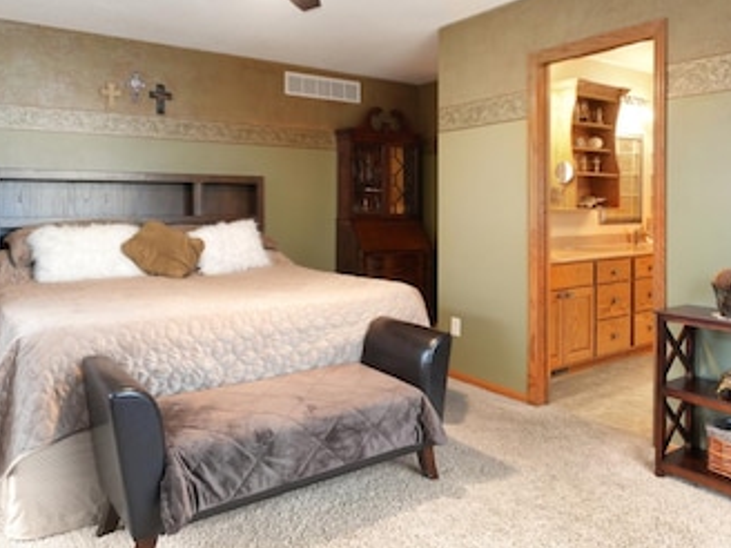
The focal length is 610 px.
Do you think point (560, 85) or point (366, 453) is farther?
point (560, 85)

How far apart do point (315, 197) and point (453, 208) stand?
5.29 ft

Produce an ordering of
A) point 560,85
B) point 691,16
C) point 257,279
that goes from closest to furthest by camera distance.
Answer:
point 691,16, point 257,279, point 560,85

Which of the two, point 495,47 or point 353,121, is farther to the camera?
point 353,121

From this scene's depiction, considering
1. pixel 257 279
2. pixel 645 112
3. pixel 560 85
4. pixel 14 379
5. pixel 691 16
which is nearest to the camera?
pixel 14 379

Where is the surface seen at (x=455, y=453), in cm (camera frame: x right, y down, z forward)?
(44, 85, 306)

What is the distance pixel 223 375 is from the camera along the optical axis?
8.73 ft

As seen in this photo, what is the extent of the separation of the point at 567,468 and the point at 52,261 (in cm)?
299

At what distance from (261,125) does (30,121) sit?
1.76m

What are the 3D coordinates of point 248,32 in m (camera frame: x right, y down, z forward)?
(-0.86, -1.78, 4.25)

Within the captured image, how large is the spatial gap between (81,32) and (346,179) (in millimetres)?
2430

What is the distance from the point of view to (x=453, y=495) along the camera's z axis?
8.65 feet

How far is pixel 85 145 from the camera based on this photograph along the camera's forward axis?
435 cm

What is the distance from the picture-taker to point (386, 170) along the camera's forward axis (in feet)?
18.6

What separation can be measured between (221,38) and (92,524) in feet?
11.2

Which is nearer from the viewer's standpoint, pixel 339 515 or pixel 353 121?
pixel 339 515

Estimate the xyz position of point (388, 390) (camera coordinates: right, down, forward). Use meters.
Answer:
(0.10, 0.48, 2.63)

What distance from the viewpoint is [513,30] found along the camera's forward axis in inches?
145

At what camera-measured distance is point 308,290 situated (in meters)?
3.19

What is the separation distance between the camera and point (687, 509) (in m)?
2.55

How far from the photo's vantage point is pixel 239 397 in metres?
2.48

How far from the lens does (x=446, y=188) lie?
430 centimetres

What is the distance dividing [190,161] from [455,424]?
2893 millimetres
